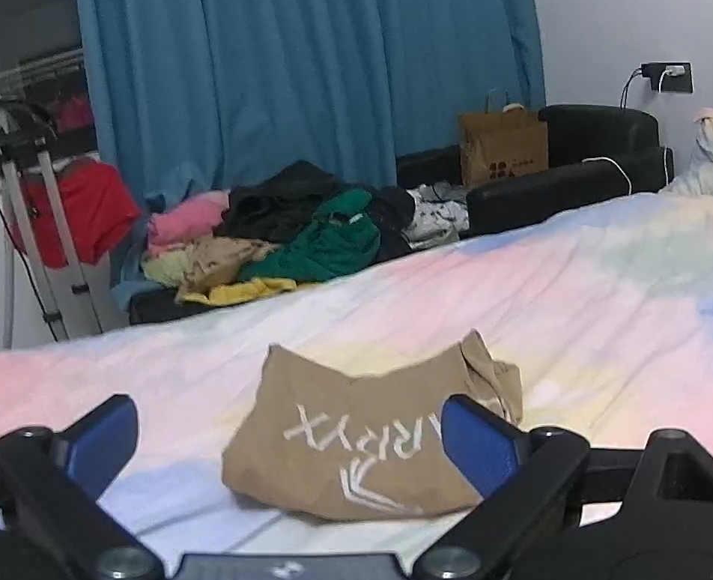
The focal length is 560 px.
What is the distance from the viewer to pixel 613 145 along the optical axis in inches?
61.64

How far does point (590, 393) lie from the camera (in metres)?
0.524

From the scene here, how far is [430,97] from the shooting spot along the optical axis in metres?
1.889

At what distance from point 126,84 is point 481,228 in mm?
1156

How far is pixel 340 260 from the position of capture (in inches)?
54.61

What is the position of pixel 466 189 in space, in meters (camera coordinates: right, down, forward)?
(0.379, -0.339, 1.846)

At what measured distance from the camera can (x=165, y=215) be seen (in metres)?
1.557

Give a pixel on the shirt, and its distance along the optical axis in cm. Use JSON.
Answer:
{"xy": [356, 442], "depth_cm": 47.1}

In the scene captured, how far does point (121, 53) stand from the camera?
151.9cm

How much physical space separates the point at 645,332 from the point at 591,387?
126mm

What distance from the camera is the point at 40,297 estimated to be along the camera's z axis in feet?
4.043

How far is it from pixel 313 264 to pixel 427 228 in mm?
348

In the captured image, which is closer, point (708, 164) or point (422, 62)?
point (708, 164)

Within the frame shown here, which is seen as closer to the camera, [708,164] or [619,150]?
[708,164]

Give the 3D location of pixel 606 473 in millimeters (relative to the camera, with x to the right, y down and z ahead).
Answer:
(43, 31, 83)

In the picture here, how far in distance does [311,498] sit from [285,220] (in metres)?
1.161

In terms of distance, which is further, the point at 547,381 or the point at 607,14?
the point at 607,14

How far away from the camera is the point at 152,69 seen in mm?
1558
